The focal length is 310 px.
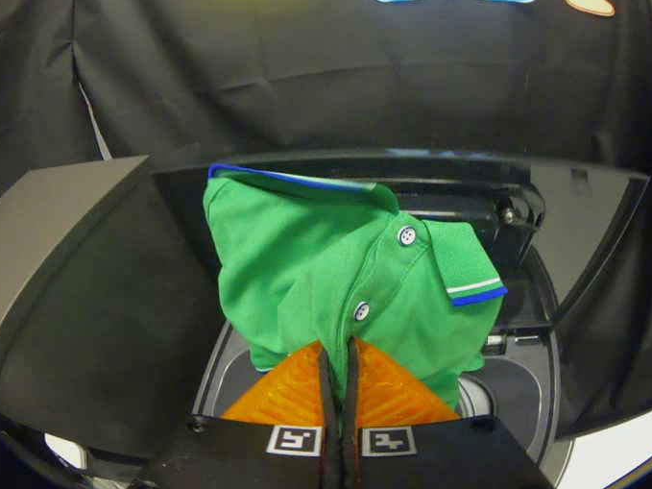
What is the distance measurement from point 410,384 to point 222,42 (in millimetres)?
794

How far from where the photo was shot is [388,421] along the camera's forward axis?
8.0 cm

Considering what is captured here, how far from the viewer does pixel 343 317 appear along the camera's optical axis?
137mm

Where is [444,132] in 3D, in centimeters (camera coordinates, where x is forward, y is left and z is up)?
(62.9, -27.1, 29.2)

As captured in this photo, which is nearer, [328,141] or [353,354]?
[353,354]

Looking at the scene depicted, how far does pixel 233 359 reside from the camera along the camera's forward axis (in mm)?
318

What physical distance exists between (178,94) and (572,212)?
0.854 m

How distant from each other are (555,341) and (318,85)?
0.702 m

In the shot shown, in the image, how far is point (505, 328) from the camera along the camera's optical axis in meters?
0.288

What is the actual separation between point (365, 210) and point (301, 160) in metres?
0.053

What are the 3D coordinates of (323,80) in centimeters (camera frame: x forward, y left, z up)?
(59.6, 1.2, 41.5)

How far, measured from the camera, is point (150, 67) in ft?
1.911

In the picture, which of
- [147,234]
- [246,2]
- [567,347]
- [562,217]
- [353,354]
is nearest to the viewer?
[353,354]

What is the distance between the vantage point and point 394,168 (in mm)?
161

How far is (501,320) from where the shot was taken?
28.0 cm

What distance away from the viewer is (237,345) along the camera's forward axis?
13.02 inches

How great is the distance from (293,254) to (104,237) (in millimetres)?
167

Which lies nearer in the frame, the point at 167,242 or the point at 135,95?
the point at 167,242

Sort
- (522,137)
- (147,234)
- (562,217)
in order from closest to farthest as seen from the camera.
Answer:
1. (562,217)
2. (147,234)
3. (522,137)

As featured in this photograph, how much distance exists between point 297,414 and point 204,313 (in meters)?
0.286

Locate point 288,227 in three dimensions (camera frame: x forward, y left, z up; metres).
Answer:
(0.156, 0.019, 0.010)

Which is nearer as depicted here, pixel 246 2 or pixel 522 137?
pixel 246 2

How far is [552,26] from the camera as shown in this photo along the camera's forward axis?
352 millimetres
